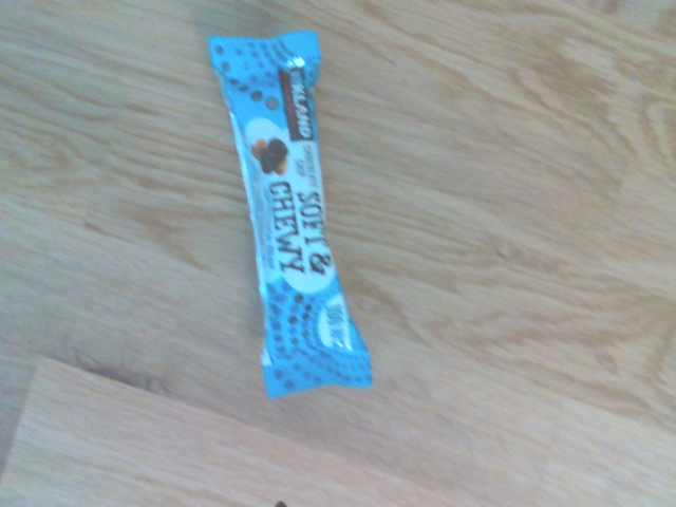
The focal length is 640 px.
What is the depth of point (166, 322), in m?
0.25
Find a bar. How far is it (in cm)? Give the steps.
Pixel: (296, 214)
Opposite edges: (263, 39), (319, 384)
Size in pixels = sqrt((319 - 263)**2 + (384 - 39)**2) = 350 px
Actual size ~ 13.2 cm
Depth = focal length * actual size / size in pixels = 640 * 13.2 / 350 = 24.1 cm
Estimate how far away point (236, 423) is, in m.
0.25
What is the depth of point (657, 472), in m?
0.27
